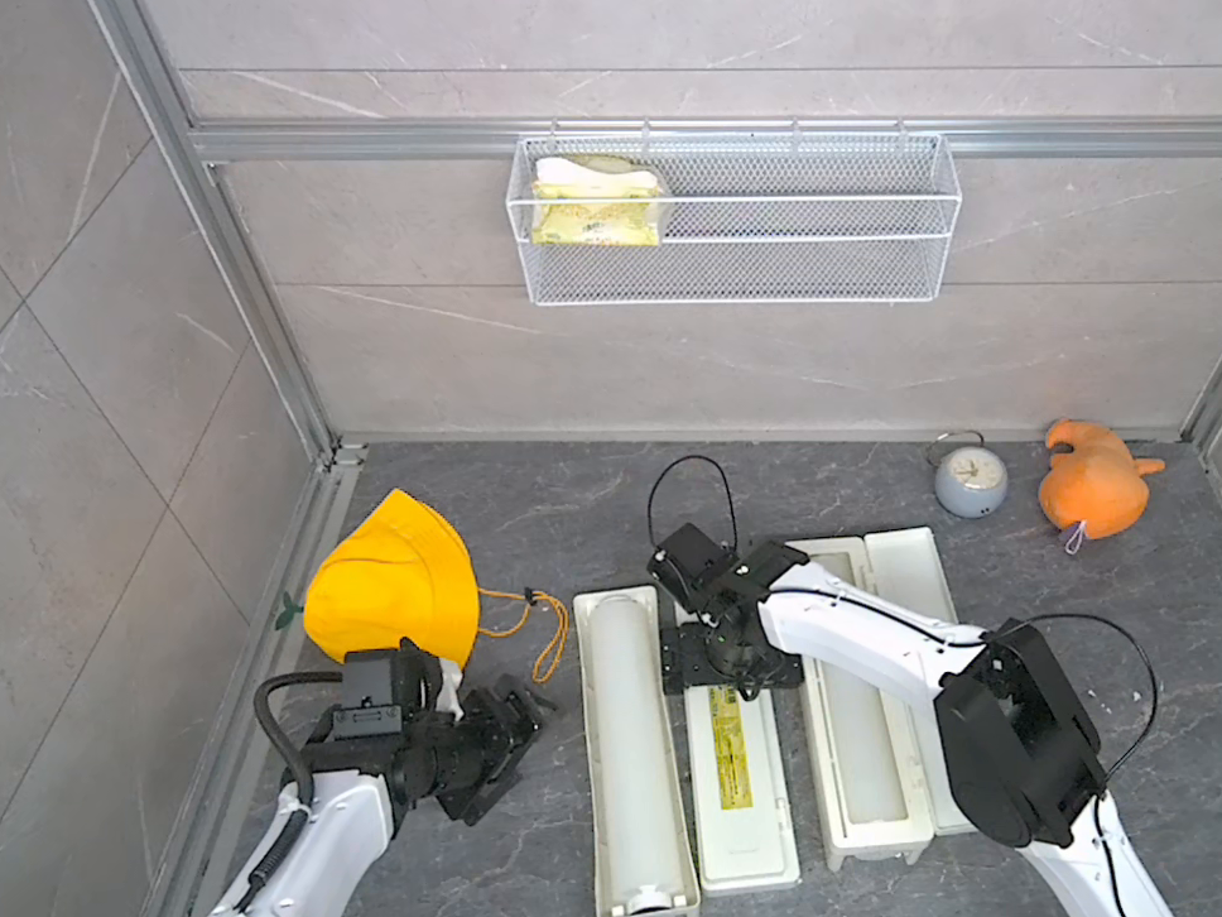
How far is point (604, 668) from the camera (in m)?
0.949
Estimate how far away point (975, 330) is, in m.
1.138
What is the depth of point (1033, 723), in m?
0.626
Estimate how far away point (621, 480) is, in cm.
119.2
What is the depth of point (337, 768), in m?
0.609
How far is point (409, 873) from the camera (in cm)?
87.3
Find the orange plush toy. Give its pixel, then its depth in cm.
(1097, 485), 107.7 cm
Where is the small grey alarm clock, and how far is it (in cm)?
(970, 479), 113.2 cm
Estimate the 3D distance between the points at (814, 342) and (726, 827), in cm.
59.9
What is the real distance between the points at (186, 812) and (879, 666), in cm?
76.5
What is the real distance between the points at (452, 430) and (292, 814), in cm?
78.2
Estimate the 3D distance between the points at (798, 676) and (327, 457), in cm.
72.8
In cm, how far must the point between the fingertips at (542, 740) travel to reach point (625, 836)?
12.1
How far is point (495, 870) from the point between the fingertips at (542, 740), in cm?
13.0
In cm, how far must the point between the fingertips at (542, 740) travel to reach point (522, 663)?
15.7
